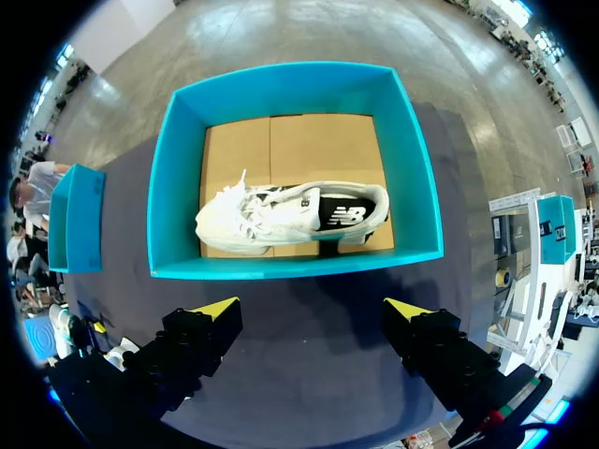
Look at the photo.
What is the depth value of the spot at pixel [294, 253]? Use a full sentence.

The scene depth at the spot at pixel [294, 253] is 32.8 centimetres.

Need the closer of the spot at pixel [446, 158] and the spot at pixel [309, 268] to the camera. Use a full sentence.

Of the spot at pixel [446, 158] and the spot at pixel [309, 268], the shallower in depth is the spot at pixel [309, 268].

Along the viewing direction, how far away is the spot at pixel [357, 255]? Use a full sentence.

From where the picture was taken, the spot at pixel [357, 255] is about 27.1 centimetres away.

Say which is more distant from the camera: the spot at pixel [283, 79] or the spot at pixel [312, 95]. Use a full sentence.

Ranking the spot at pixel [283, 79] and the spot at pixel [312, 95] by depth, the farther comes out as the spot at pixel [312, 95].

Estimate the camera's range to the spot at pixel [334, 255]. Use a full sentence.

Seen from the camera, the spot at pixel [334, 255] lies at a depth of 30.3 centimetres.

